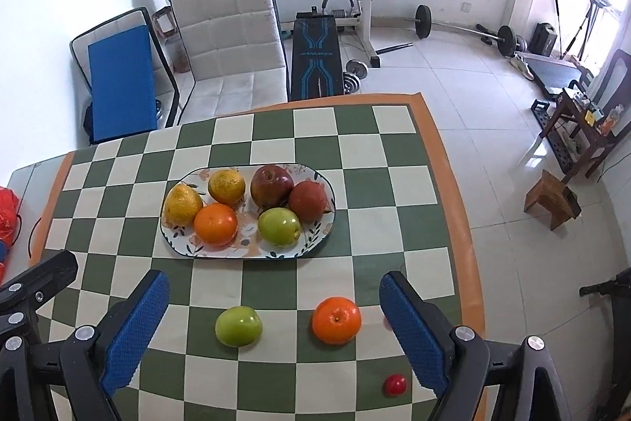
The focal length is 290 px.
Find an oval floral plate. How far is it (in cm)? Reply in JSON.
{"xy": [248, 244], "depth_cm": 41.7}
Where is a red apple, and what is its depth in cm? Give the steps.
Position in the image: (271, 184)
Edges: (254, 201), (285, 170)
Size in the image = √((285 − 254)² + (201 − 170)²) = 44 px
Physical size ≈ 6.3 cm
Depth = focal length × physical size ÷ size in the image = 290 × 6.3 ÷ 44 = 41.5 cm
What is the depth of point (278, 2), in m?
1.780
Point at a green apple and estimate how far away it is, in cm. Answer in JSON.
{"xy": [238, 326], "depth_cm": 32.2}
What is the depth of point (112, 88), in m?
0.949
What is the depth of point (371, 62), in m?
1.663
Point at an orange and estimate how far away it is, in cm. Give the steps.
Position in the image: (215, 224)
Edges: (193, 224), (237, 224)
Size in the image = 237 − 193 = 44 px
Physical size ≈ 6.3 cm
Depth = focal length × physical size ÷ size in the image = 290 × 6.3 ÷ 44 = 41.5 cm
